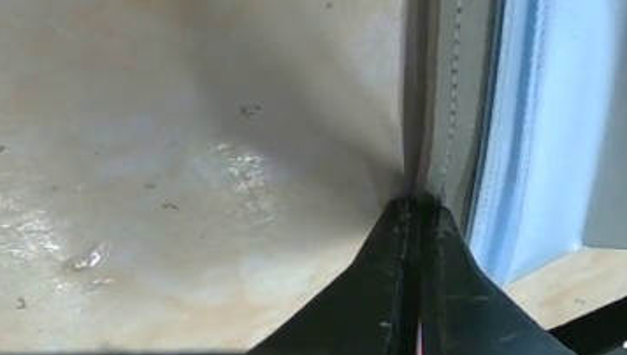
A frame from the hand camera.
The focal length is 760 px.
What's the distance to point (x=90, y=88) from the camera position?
4.1 inches
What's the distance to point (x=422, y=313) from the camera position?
3.6 inches
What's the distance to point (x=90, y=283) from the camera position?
5.4 inches
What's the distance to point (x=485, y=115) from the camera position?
5.0 inches
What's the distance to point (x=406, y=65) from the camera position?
4.6 inches
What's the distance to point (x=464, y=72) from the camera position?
4.7 inches
